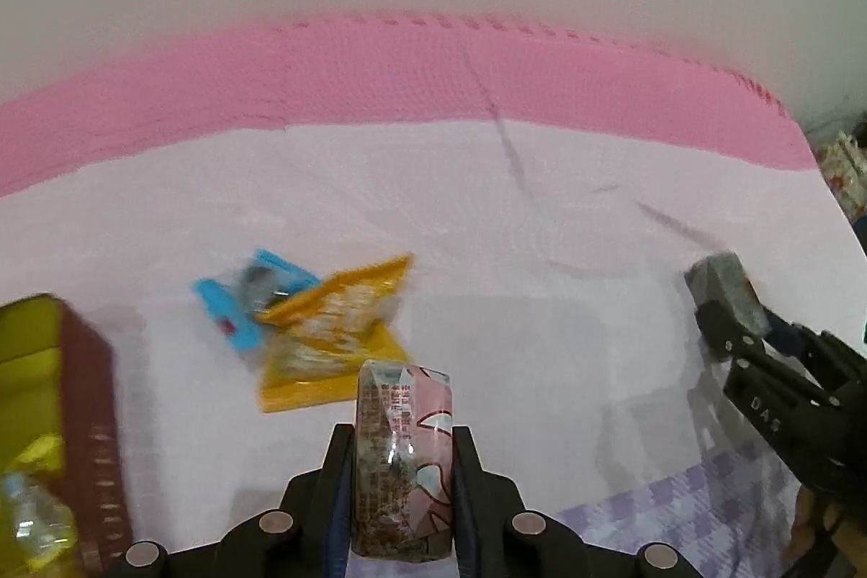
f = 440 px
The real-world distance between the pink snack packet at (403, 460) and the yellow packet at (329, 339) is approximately 0.09 m.
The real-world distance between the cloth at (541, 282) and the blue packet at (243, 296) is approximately 0.16 m.
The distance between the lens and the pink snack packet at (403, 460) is 0.10 m.
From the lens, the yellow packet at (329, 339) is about 0.19 m away.
